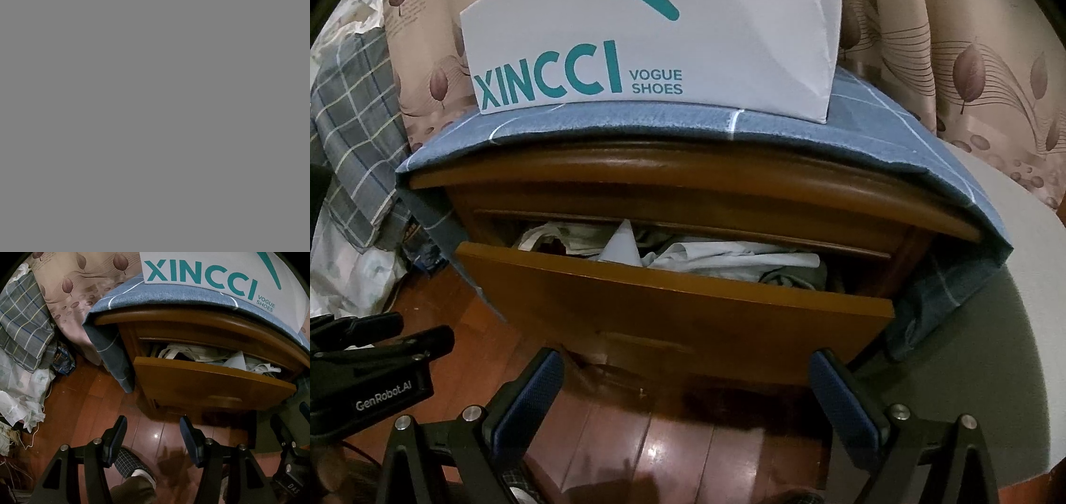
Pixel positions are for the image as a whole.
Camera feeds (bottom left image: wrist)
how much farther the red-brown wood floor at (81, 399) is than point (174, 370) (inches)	16.9
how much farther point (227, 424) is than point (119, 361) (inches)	8.4
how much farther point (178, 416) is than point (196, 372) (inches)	13.6
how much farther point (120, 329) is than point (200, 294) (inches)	3.6
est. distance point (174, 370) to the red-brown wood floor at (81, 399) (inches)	25.0
